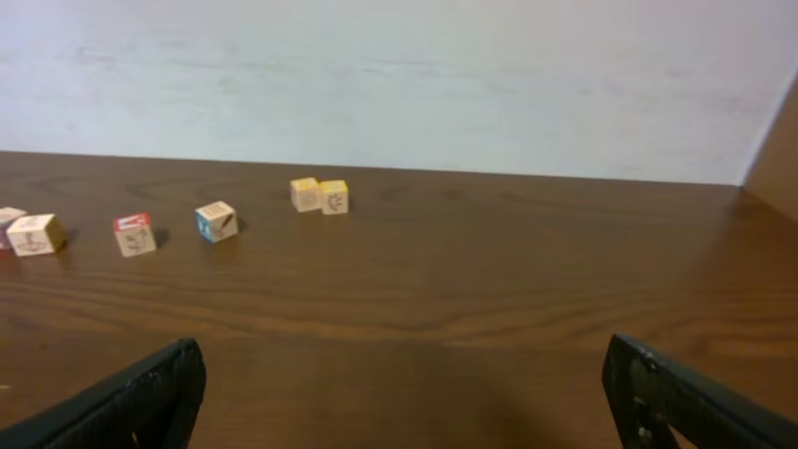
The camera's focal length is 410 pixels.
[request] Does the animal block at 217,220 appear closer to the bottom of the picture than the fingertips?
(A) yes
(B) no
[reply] B
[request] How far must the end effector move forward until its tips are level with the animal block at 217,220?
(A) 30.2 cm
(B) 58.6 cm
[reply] A
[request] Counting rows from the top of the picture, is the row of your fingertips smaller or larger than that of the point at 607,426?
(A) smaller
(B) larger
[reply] A
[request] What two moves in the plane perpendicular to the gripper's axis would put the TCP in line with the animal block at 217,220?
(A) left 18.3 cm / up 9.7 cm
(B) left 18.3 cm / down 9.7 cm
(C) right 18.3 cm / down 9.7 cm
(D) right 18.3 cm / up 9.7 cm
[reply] B
